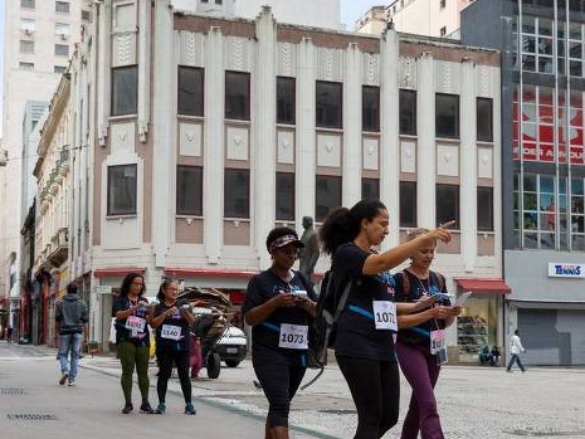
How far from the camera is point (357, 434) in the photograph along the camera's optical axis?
6748mm

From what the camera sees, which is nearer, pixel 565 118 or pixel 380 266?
pixel 380 266

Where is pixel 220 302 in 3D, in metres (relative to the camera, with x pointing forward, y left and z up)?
(17.28, 1.08, -1.25)

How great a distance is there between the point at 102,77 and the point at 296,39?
284 inches

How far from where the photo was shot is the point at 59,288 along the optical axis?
5607 centimetres

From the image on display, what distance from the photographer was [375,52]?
1694 inches

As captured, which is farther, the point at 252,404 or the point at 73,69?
the point at 73,69

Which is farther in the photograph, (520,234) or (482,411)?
(520,234)

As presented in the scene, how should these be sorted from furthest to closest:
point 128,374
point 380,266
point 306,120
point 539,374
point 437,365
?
1. point 306,120
2. point 539,374
3. point 128,374
4. point 437,365
5. point 380,266

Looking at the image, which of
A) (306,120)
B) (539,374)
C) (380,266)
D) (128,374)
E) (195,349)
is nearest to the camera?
(380,266)

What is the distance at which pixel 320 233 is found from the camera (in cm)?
745

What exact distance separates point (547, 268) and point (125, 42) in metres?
18.0

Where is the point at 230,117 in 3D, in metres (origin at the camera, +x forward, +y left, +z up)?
(41.07, 2.21, 3.67)

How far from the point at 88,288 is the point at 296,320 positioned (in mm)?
35785

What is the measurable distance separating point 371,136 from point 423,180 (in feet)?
8.47

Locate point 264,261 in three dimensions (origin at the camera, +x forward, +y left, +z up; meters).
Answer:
(40.80, 0.99, -1.48)

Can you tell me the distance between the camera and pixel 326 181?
41900 millimetres

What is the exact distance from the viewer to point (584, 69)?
45.1 metres

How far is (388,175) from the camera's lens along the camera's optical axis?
42.3 meters

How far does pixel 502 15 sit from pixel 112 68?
49.7 ft

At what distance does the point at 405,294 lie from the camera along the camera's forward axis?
800 centimetres

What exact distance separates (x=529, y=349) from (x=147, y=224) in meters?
15.3

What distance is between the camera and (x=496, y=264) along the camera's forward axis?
43.3m
